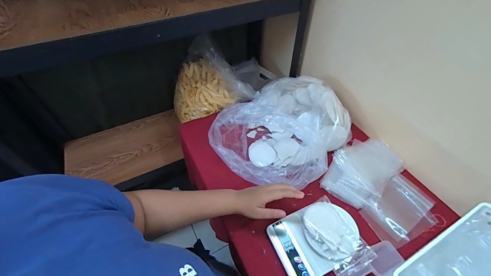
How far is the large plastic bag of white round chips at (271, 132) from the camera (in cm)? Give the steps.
Edge pixels: (232, 171), (336, 95)
True span ≈ 34.5 cm
Span in the image = √((336 - 232)² + (171 - 95)²) = 129 px
Focal length ≈ 230 px
Distance from the camera = focal length · true span / span in the image = 230 · 34.5 / 129 = 61.5 cm
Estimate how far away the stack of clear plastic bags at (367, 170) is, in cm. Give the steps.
Edge pixels: (383, 142), (338, 199)
True span ≈ 18.9 cm
Span in the image = √((383 - 338)² + (199 - 142)²) = 73 px
Distance from the camera = focal length · true span / span in the image = 230 · 18.9 / 73 = 59.5 cm
